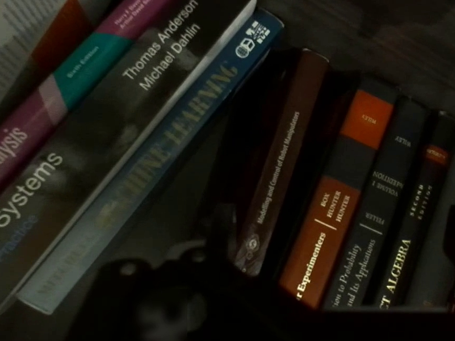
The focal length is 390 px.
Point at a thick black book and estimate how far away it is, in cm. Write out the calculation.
Location: (369, 228)
Edges: (360, 201), (393, 214)
Size in pixels = √((393 - 360)² + (214 - 201)²) = 35 px
True size ≈ 2.6 cm
Distance from the camera = focal length · true size / size in pixels = 390 · 2.6 / 35 = 29.0 cm
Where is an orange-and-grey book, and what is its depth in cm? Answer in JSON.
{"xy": [304, 279], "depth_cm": 25.0}
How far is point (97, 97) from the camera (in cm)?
20.9
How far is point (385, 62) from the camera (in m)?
0.263
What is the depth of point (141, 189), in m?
0.225
